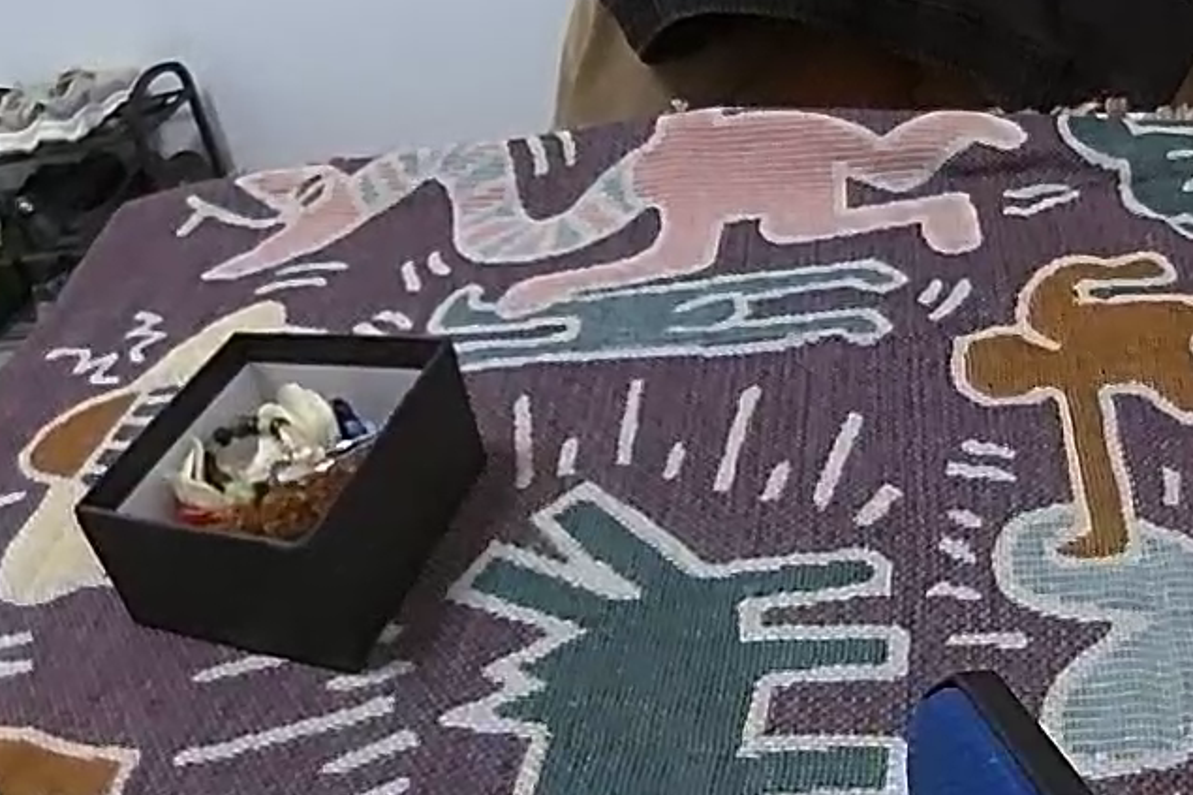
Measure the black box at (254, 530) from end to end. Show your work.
True size ≈ 13.6 cm
Edges: (190, 636), (371, 337)
Size in the image = √((371 − 190)² + (636 − 337)²) = 350 px
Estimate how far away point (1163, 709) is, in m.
0.28
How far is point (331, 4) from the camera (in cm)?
198.2
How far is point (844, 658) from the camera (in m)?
0.34
